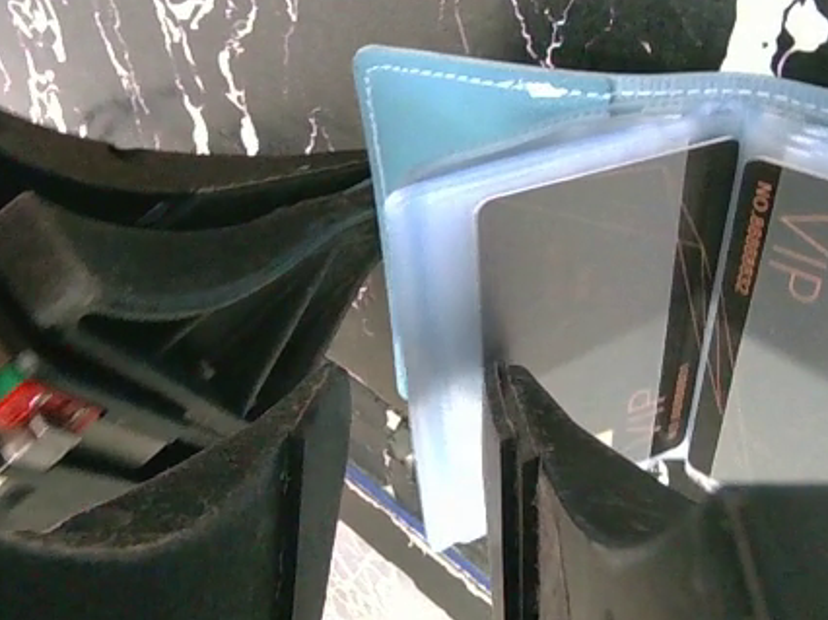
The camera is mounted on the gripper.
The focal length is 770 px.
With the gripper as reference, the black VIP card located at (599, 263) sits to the right.
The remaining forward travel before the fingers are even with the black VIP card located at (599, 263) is 0.017 m.
